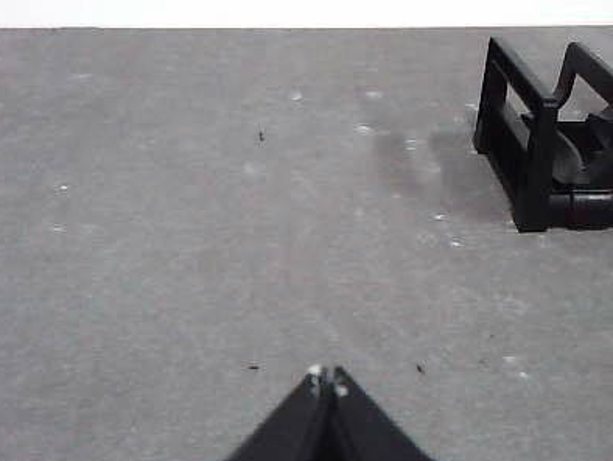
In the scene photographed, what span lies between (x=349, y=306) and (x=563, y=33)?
21.10 inches

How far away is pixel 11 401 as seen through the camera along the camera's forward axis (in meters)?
0.29

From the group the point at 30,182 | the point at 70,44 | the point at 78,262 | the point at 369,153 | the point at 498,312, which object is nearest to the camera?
the point at 498,312

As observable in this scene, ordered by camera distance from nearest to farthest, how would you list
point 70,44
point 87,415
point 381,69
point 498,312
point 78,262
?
point 87,415, point 498,312, point 78,262, point 381,69, point 70,44

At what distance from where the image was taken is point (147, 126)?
1.743 ft

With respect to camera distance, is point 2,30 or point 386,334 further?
point 2,30

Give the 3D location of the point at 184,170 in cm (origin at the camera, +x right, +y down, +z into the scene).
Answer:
(-8.0, -3.9, 46.9)

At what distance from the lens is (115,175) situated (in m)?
0.46

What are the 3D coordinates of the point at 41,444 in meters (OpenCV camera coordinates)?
(-0.101, 0.081, 0.271)

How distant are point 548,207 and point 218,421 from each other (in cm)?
22.9

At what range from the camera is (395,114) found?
1.820 feet

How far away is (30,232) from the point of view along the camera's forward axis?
401 mm

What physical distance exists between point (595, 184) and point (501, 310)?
0.12 m

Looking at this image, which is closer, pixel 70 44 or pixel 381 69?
pixel 381 69

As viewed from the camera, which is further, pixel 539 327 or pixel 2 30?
pixel 2 30

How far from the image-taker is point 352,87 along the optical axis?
1.975 ft

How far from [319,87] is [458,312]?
1.030 ft

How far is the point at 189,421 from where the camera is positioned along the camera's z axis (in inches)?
11.00

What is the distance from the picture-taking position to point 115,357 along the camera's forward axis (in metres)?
0.31

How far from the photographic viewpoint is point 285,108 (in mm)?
563

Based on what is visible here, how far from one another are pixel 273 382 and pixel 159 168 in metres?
0.22

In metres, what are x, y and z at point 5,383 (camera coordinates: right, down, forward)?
(-0.125, 0.064, 0.298)

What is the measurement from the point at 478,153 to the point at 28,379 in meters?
0.33
